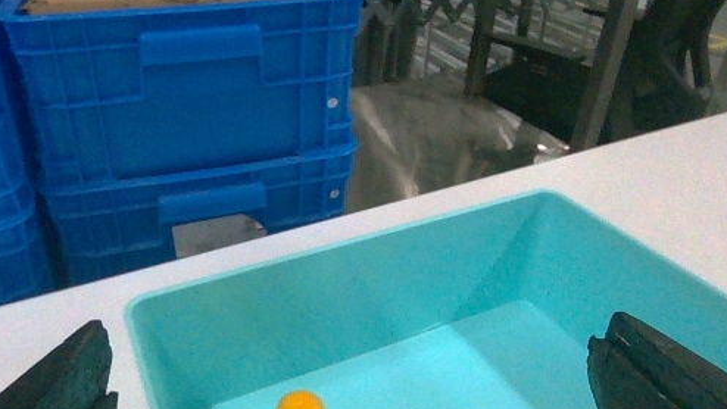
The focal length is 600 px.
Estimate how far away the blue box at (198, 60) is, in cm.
53.7
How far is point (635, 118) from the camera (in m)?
1.454
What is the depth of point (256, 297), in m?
0.364
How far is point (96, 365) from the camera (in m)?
0.096
